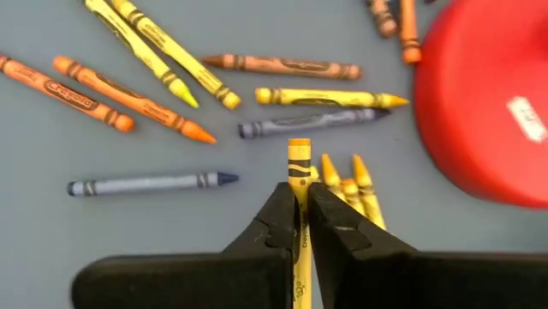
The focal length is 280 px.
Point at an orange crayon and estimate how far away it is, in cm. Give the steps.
Location: (69, 68)
Edges: (54, 60), (216, 142)
Apparent size = √((216 - 54)² + (142 - 60)²) = 182 px
Actual size ≈ 9.4 cm
Distance from the camera = focal length · actual size / apparent size = 280 · 9.4 / 182 = 14.5 cm
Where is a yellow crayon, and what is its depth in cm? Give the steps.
Location: (271, 95)
Edges: (256, 95), (407, 101)
Apparent size = √((407 - 256)² + (101 - 95)²) = 151 px
Actual size ≈ 9.0 cm
Distance from the camera = focal length · actual size / apparent size = 280 · 9.0 / 151 = 16.7 cm
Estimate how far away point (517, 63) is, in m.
0.151
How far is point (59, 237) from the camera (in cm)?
15.4
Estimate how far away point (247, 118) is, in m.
0.163
